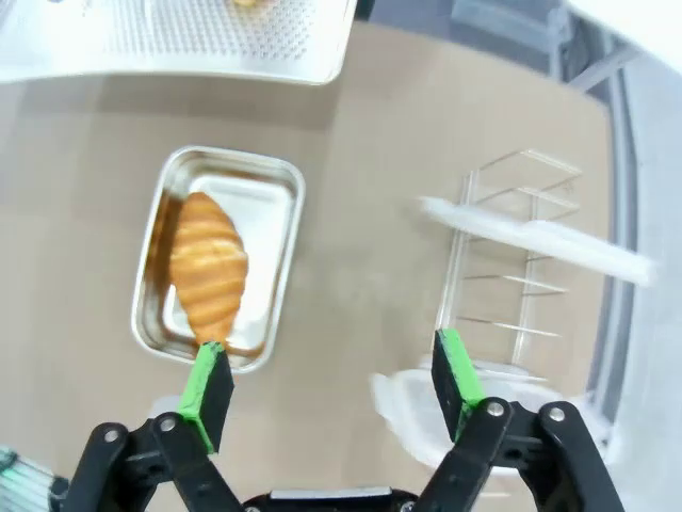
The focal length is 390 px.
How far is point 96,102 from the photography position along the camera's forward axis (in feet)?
1.257

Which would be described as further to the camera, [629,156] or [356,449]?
[629,156]

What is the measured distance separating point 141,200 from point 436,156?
1.030 ft

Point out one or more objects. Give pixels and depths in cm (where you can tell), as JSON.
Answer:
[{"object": "rack", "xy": [512, 256]}, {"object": "filled container", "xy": [266, 213], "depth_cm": 36.5}]

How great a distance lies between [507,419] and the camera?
0.088 metres

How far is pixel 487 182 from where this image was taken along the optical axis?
0.378m

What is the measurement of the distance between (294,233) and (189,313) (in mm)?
123

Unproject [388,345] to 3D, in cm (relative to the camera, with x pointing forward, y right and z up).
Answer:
(36.1, 4.1, -8.0)

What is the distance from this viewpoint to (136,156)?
37.6 cm

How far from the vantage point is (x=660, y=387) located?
1033 millimetres

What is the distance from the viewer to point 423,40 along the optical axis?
0.387 m

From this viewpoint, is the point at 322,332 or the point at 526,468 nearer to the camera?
the point at 526,468

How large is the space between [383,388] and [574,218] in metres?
0.281

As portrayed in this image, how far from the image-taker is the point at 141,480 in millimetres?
84

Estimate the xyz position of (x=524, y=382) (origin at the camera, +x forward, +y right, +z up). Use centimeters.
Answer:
(36.4, 19.0, -12.8)

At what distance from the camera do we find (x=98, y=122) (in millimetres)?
380

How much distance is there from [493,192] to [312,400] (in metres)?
0.277
